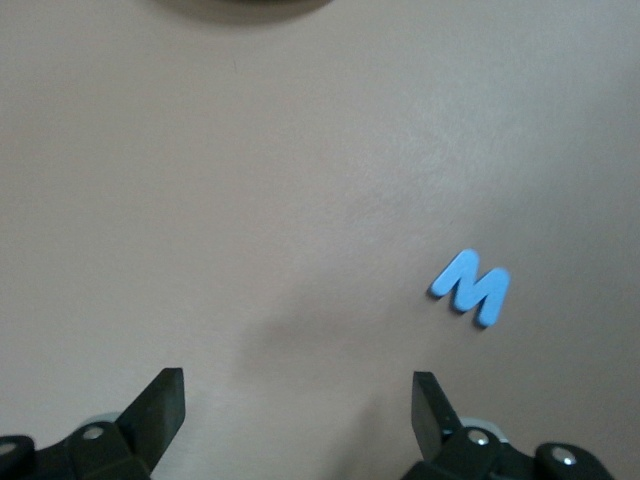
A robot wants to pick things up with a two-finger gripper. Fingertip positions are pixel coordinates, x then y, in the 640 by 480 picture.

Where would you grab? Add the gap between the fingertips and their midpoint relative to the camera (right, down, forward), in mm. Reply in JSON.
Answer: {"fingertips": [[424, 255], [518, 315]], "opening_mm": 60, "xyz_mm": [83, 23, 217]}

